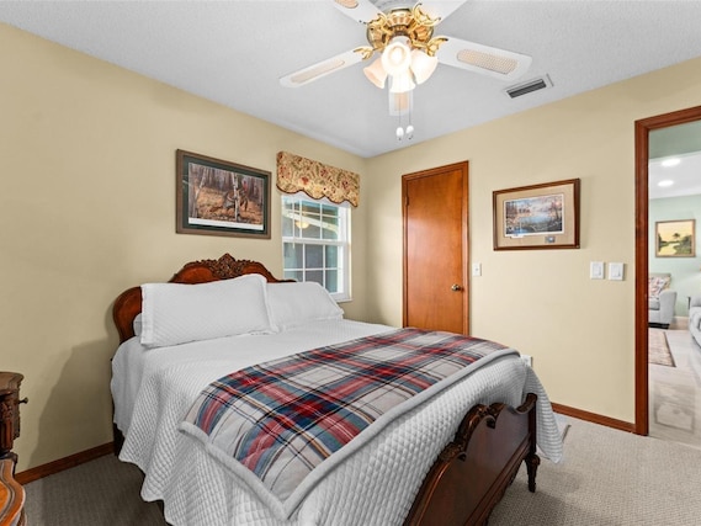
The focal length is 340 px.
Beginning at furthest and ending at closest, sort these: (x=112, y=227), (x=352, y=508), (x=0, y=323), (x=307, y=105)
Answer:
(x=307, y=105)
(x=112, y=227)
(x=0, y=323)
(x=352, y=508)

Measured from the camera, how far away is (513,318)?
9.81 feet

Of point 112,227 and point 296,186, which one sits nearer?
point 112,227

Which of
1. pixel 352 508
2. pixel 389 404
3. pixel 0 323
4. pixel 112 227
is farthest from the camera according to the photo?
pixel 112 227

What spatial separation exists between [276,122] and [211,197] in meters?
0.98

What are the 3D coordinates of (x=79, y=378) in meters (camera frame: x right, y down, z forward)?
(-1.67, 0.71, 2.13)

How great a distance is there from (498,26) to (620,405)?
266 centimetres

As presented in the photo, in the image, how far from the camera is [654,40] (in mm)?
1994

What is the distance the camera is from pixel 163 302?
2.05 meters

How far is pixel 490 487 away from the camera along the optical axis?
1423mm

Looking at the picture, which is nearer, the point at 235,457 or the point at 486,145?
the point at 235,457

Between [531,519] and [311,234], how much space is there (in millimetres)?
2851

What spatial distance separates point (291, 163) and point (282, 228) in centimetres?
63

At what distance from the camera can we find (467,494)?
125 centimetres

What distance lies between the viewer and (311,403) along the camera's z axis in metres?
1.12

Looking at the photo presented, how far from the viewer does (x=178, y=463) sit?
129cm

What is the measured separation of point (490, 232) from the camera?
10.3 feet

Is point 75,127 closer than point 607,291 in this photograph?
Yes

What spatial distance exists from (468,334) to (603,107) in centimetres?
211

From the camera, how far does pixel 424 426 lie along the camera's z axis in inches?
43.8

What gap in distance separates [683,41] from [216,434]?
3176 mm

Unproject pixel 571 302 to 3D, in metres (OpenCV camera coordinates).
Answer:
(1.74, 0.31, 2.68)

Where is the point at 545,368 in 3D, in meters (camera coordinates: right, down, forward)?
(1.61, 0.88, 2.81)
